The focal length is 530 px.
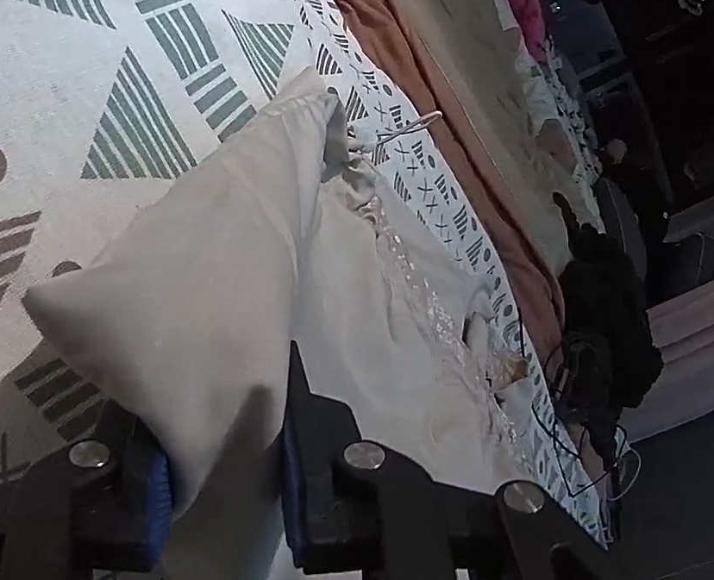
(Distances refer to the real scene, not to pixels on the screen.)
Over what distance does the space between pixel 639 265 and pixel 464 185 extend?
1262mm

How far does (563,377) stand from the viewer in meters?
0.847

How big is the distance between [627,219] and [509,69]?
0.832 metres

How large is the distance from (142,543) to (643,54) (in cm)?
251.8

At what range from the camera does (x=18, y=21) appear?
0.143 meters

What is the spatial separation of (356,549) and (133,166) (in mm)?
167

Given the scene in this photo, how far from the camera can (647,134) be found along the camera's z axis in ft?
6.902

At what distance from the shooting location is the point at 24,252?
132mm

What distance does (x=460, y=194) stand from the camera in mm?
598

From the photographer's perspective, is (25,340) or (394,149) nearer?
(25,340)

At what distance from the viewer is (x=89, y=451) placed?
7.6cm

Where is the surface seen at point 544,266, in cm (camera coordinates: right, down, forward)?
(31.8, -3.0, 85.5)

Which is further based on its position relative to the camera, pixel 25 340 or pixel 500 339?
pixel 500 339

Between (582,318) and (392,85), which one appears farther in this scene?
(582,318)

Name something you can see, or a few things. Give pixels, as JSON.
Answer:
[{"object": "garment", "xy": [215, 309]}]

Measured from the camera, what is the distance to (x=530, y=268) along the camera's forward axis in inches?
32.20

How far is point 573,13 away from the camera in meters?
1.925

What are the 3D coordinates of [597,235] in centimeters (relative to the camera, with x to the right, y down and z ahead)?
(51.4, -9.5, 103.7)
